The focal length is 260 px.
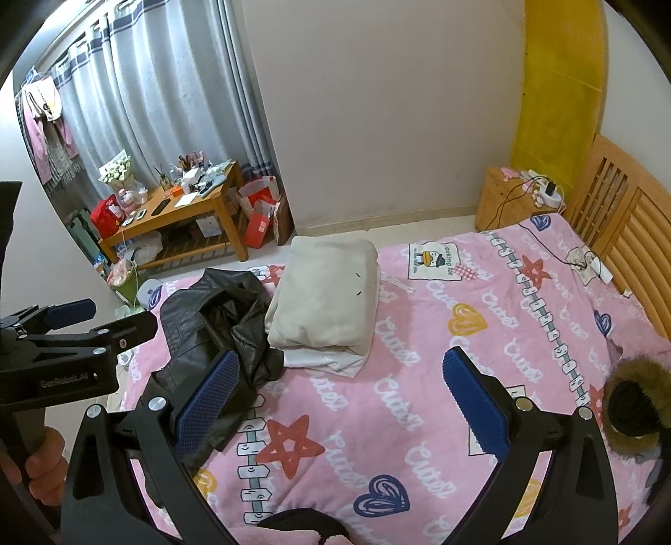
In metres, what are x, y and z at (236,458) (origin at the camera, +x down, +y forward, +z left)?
(0.443, 0.483, 0.251)

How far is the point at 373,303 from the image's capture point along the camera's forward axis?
2.222 ft

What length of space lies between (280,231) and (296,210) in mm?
177

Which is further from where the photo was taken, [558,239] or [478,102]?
[478,102]

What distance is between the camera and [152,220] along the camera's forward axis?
129.6cm

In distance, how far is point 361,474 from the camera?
1.501 ft

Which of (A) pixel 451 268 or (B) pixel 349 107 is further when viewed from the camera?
(B) pixel 349 107

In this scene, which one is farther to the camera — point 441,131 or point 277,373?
point 441,131

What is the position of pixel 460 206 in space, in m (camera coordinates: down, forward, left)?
(-0.505, 1.647, -0.863)

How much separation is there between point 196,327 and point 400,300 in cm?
62.8

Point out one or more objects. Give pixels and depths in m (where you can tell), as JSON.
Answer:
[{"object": "cluttered wooden bench-table", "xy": [183, 215], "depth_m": 1.326}, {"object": "brown fur-trimmed hood", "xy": [638, 403]}, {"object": "wooden headboard", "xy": [629, 218]}]

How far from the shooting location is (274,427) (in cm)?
53.9

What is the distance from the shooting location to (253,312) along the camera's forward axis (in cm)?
65.9

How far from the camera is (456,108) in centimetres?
111.6

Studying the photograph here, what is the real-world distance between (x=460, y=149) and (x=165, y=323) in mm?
1757

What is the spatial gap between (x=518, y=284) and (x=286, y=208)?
4.515 ft

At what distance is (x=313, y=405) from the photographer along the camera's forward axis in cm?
58.0

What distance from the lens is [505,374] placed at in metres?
0.569
